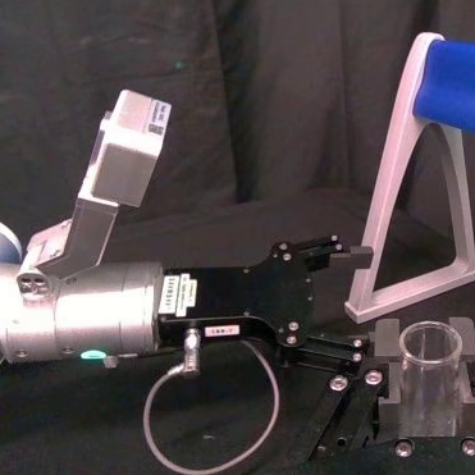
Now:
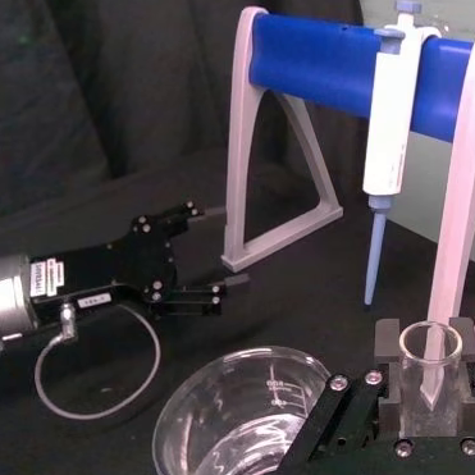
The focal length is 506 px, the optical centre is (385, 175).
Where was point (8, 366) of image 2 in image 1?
[114, 384]
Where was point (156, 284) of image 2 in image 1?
[292, 325]
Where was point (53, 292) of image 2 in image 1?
[182, 312]
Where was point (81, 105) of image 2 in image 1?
[224, 125]
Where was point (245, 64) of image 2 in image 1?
[412, 92]
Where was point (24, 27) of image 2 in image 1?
[191, 43]
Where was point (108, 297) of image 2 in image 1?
[236, 330]
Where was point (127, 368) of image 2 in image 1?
[234, 415]
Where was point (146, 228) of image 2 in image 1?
[286, 257]
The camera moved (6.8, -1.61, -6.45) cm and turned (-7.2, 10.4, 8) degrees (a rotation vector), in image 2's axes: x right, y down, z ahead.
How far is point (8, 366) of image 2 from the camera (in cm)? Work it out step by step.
Match in image 1: (114, 384)
Lens distortion: too large to triangulate
Depth ≈ 45.4 cm
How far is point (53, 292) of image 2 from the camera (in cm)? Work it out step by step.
Match in image 1: (182, 312)
Lens distortion: too large to triangulate
Depth ≈ 35.8 cm
